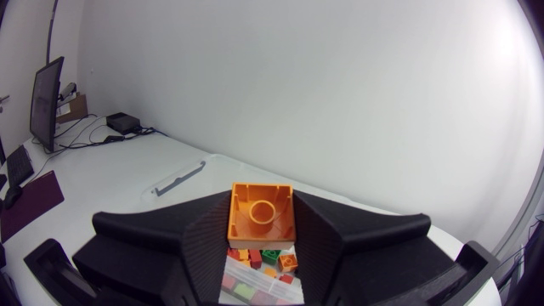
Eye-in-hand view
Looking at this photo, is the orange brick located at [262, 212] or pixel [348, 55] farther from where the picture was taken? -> pixel [348, 55]
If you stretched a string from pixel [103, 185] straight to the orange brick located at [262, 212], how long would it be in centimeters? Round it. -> 61 centimetres
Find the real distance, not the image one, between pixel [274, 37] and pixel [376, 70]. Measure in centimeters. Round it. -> 31 centimetres
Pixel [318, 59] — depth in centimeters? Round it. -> 48 centimetres
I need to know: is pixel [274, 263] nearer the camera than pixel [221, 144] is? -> yes
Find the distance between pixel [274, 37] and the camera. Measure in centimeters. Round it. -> 51 centimetres
